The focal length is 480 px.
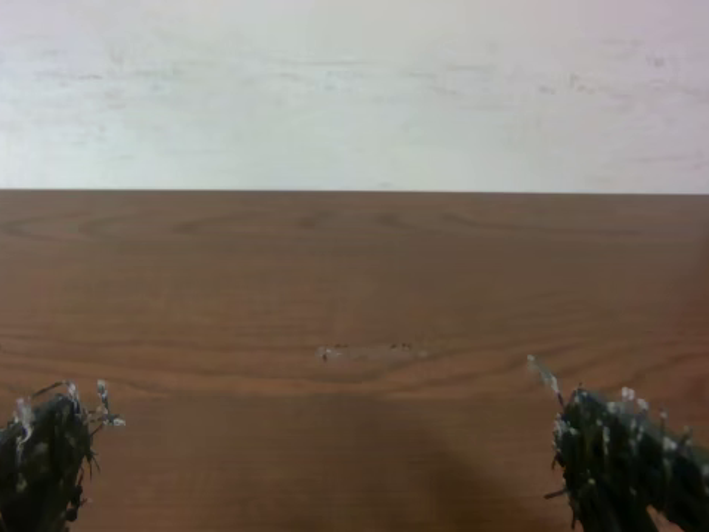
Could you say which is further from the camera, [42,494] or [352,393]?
[352,393]

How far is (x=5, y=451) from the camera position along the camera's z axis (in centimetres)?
6.9

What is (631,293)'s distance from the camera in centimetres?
45.8

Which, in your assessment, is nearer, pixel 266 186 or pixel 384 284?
pixel 384 284

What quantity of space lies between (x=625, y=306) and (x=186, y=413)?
1.229 feet

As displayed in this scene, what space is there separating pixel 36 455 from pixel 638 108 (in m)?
0.69

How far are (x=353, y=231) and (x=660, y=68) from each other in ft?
1.32

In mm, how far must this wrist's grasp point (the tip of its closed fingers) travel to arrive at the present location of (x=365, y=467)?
203

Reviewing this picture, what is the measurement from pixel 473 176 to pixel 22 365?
52.6cm

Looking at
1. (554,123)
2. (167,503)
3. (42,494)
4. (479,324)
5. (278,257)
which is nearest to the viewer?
(42,494)

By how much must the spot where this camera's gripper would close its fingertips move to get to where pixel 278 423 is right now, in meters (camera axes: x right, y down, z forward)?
(-0.039, 0.065, 0.207)

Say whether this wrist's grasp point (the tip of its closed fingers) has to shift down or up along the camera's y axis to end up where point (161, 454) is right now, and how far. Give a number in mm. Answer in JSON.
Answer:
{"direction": "down", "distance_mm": 78}

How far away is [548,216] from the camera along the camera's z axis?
590mm

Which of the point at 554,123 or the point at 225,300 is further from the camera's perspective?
the point at 554,123

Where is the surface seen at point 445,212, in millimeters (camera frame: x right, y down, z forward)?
(106, -64, 583)

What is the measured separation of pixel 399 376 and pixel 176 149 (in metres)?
0.40

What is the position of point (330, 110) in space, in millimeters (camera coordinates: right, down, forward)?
(-30, -185, 566)

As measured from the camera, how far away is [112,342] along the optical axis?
0.35m

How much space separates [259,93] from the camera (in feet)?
1.80

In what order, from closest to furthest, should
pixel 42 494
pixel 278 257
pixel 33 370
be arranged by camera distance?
1. pixel 42 494
2. pixel 33 370
3. pixel 278 257

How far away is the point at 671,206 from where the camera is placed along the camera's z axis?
2.081ft

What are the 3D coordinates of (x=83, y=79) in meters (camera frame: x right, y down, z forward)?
(-0.312, -0.215, 0.520)

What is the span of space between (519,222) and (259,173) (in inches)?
12.47

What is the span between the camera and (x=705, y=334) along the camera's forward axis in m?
0.41

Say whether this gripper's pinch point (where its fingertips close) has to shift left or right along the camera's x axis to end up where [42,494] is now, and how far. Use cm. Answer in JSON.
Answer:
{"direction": "left", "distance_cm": 4.6}

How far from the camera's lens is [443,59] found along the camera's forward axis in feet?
1.81

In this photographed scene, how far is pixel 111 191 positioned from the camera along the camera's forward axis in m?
0.58
